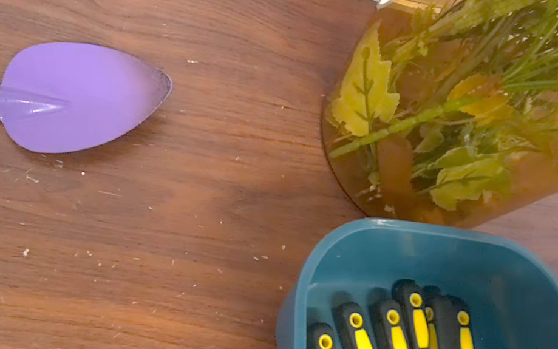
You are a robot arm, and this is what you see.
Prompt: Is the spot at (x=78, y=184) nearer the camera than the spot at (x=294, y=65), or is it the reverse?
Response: spot at (x=78, y=184)

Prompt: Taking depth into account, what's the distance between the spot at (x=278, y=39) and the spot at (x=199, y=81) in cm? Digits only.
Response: 8.1

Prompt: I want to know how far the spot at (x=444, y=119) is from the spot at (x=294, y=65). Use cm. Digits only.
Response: 14.8

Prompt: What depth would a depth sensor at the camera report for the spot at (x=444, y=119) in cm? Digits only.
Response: 23.4

